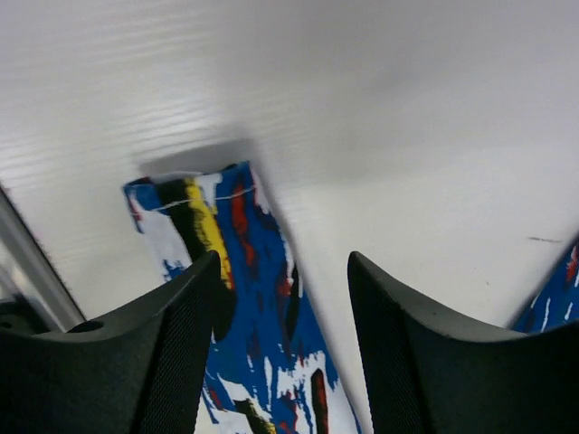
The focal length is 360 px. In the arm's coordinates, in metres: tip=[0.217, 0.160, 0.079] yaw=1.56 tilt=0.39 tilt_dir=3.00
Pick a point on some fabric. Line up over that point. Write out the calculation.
Fabric: pixel (272, 380)
Spot straight below the gripper: (277, 195)
Offset right in the image: about -0.005 m
Offset up in the image: about -0.139 m
Image right, in the arm's axes = (cos(yaw), sin(yaw)) = (cos(1.56), sin(1.56)) = (0.011, 1.000)
Image up, in the arm's axes = (-sin(yaw), cos(yaw)) = (-1.000, 0.011)
Move = offset right * image right + offset up * image up = -0.005 * (0.011, 1.000) + (-0.139) * (-1.000, 0.011) = (0.139, -0.007) m
Goal = tip + move = (0.217, 0.160) + (0.139, -0.007) = (0.356, 0.153) m
Length of the move = sqrt(0.139^2 + (-0.007)^2) = 0.139 m
Already lined up (within 0.02 m)? 0.139 >= 0.02, so no
